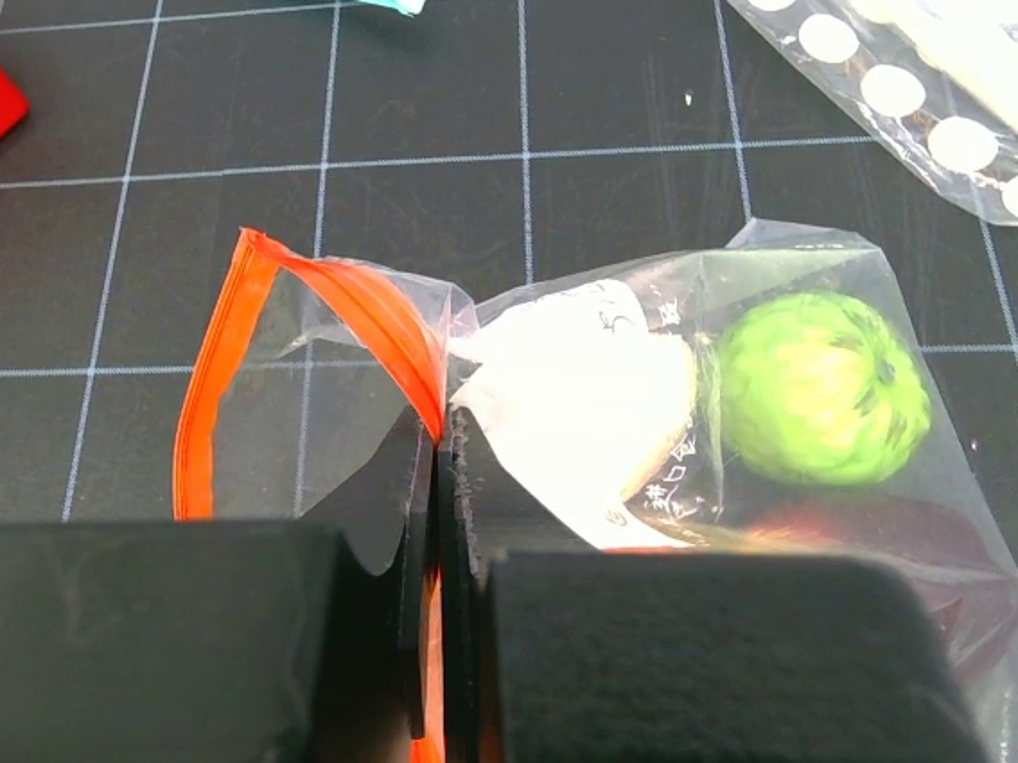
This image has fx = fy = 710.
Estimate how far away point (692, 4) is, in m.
0.375
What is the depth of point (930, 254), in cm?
31.7
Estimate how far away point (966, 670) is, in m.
0.260
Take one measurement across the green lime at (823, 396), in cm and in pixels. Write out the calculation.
Physical span ≈ 8.1 cm
Edges: (815, 292), (830, 485)
Apparent span = sqrt((830 - 815)^2 + (485 - 292)^2) = 194 px
